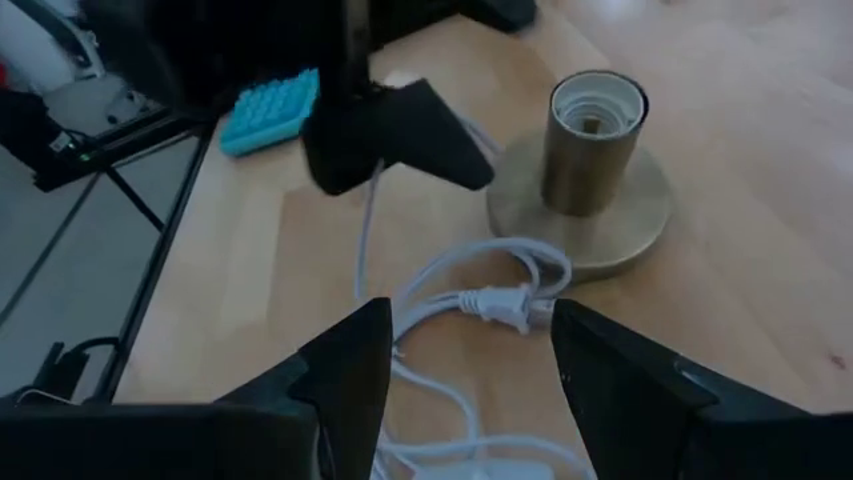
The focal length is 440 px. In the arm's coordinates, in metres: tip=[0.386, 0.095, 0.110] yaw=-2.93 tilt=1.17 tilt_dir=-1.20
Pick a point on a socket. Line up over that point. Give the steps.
Socket: at (584, 180)
Spot straight below the gripper: (546, 462)
Gap right in the picture: about 0.046 m
Gap up in the picture: about 0.111 m
Picture right, in the arm's axes = (cos(yaw), sin(yaw)) = (cos(-2.93), sin(-2.93)) = (-0.978, -0.210)
Picture up, in the arm's axes = (-sin(yaw), cos(yaw)) = (0.210, -0.978)
Move = gap right * picture right + gap up * picture up = 0.046 * (-0.978, -0.210) + 0.111 * (0.210, -0.978) = (-0.022, -0.118) m
Goal = tip + move = (0.386, 0.095) + (-0.022, -0.118) = (0.364, -0.023) m
Distance to move = sqrt((-0.022)^2 + (-0.118)^2) = 0.120 m
Lined up to begin with (within 0.02 m)? 0.120 >= 0.02, so no
